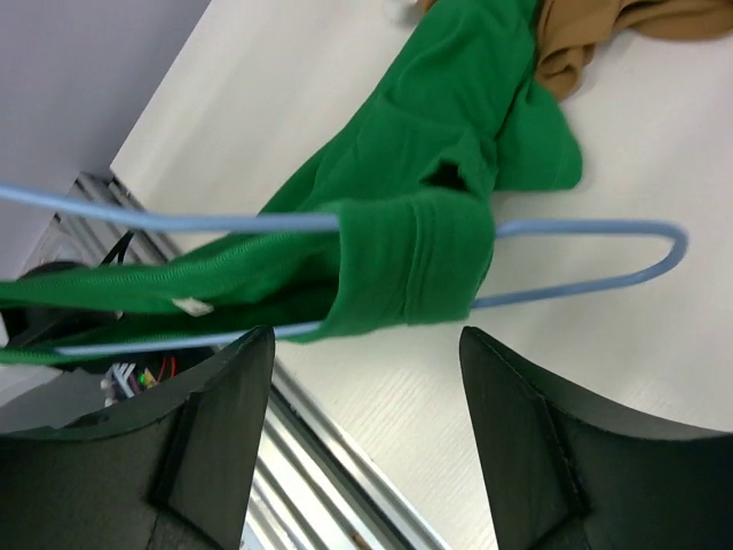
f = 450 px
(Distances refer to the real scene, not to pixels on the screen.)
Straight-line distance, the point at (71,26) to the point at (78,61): 1.5in.
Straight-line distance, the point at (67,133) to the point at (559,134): 23.9in.
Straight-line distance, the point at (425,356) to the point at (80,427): 11.7in.
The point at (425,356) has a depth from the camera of 13.8in.
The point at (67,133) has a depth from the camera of 23.1in.
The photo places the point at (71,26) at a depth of 20.6in.
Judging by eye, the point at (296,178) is 16.7in from the camera.
